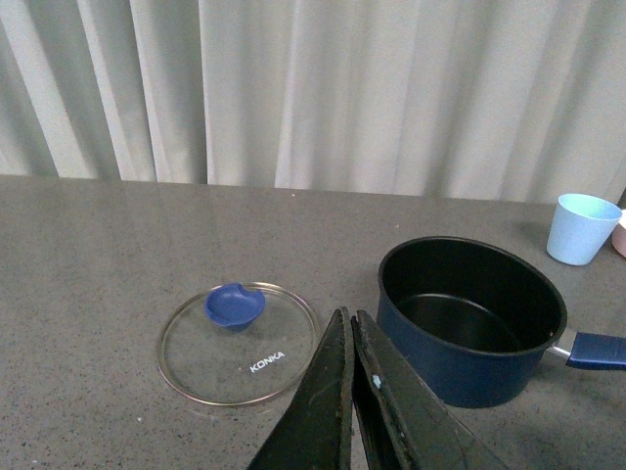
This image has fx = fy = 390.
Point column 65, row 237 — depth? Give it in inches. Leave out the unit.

23.0

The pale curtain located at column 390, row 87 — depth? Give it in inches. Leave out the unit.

24.2

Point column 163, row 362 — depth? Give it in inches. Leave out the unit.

15.0

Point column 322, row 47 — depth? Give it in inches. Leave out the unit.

23.9

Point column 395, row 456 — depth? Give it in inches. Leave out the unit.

2.5

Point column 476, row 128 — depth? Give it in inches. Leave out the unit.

25.3

